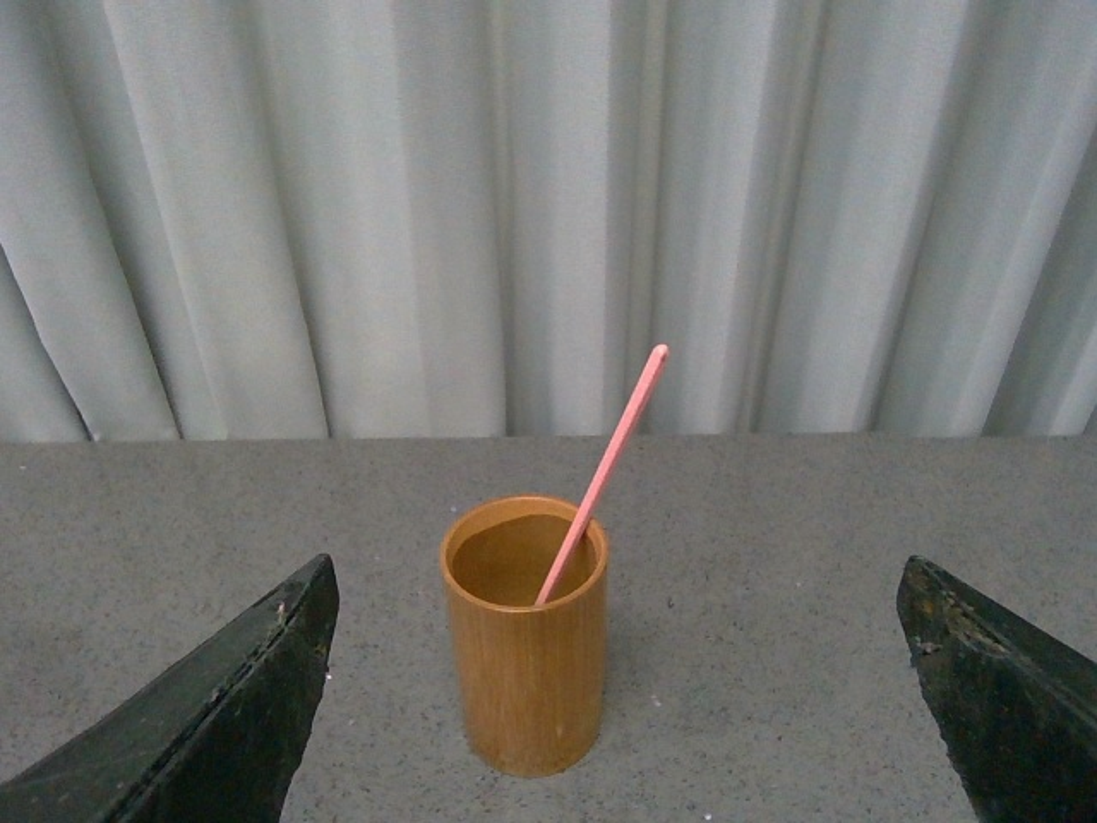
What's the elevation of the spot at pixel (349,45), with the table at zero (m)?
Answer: 0.330 meters.
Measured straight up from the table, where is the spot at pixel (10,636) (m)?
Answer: 0.000 meters.
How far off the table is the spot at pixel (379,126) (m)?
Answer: 0.276 meters.
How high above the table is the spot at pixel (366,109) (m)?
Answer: 0.287 meters.
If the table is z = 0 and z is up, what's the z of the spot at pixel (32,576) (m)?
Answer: 0.000 meters.
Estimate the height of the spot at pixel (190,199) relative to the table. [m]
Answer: 0.227 meters.
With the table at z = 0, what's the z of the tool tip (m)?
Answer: 0.279 meters.
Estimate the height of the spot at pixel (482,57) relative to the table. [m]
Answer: 0.320 meters.
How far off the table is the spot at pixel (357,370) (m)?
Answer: 0.062 meters.
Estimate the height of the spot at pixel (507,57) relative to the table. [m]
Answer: 0.319 meters.
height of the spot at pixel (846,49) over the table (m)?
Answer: 0.325 meters.
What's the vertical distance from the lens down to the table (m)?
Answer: 0.350 meters.
